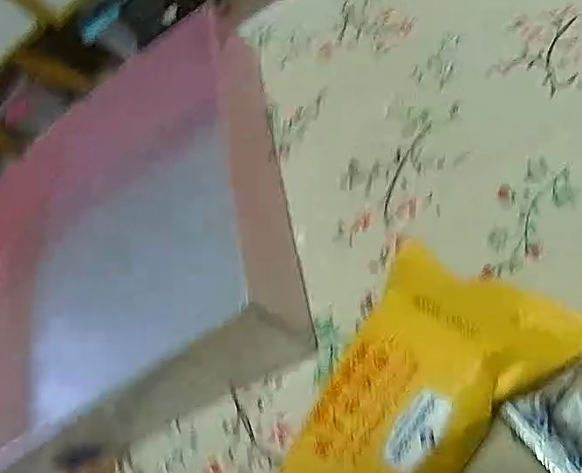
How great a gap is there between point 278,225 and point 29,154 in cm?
20.6

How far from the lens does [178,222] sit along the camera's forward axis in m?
0.338

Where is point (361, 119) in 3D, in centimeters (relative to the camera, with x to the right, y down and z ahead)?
(3.2, -5.5, 30.2)

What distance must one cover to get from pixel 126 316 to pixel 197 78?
0.461 feet

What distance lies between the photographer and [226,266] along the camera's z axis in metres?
0.302

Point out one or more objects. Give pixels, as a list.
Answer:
- yellow snack bag [418,390]

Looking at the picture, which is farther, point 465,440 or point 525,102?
point 525,102

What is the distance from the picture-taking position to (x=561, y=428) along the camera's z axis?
0.172 meters

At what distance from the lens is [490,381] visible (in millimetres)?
161

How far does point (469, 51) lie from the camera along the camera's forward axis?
287 millimetres

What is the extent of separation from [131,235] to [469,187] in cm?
19.3

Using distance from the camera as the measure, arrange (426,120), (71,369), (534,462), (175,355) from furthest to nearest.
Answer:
(71,369)
(426,120)
(175,355)
(534,462)

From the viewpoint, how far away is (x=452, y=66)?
28.8 cm

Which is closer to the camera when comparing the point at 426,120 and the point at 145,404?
the point at 145,404

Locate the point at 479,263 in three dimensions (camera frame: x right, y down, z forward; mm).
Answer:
(69, 9, 231)

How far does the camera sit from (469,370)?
16.1cm

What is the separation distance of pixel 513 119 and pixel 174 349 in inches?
6.35

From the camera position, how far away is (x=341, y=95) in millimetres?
318
